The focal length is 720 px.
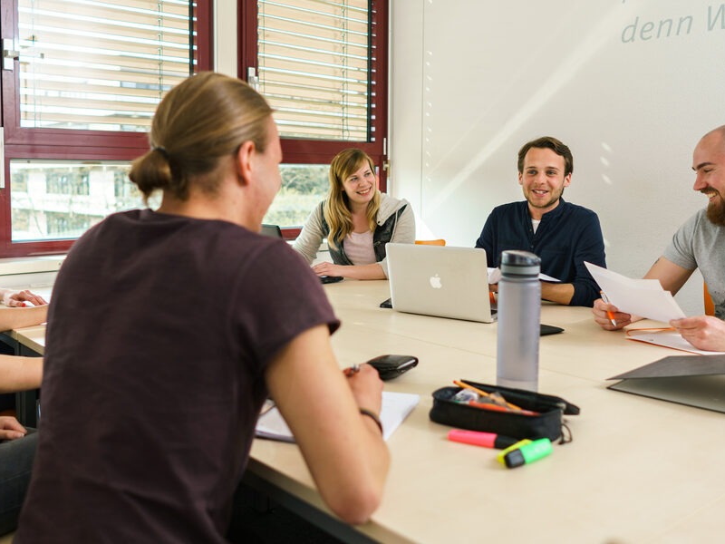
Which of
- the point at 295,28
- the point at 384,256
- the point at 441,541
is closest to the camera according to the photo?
the point at 441,541

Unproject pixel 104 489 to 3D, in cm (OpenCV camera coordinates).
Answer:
(-32, 27, 87)

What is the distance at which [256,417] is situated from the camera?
1.00 meters

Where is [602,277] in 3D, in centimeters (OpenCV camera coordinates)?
(68, 2, 211)

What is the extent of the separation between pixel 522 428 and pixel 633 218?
288cm

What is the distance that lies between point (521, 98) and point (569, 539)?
3.68 metres

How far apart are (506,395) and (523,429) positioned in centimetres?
14

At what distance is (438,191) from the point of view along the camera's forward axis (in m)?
4.85

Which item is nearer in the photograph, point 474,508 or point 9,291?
point 474,508

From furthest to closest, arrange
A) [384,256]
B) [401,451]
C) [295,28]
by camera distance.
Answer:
1. [295,28]
2. [384,256]
3. [401,451]

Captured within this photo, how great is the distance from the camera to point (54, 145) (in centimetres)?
361

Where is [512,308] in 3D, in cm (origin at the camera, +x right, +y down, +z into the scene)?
(28, 7, 141)

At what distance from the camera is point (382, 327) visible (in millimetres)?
2210

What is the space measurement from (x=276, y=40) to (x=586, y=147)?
196 cm

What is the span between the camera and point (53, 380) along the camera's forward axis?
97 centimetres

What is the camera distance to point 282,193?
470 centimetres

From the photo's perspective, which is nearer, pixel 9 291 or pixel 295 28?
pixel 9 291

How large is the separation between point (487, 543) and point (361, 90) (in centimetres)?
446

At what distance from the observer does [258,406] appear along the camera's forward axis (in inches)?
39.3

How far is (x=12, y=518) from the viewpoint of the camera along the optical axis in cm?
133

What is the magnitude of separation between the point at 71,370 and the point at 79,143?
3.07 metres

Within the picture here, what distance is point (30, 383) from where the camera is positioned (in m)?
1.53
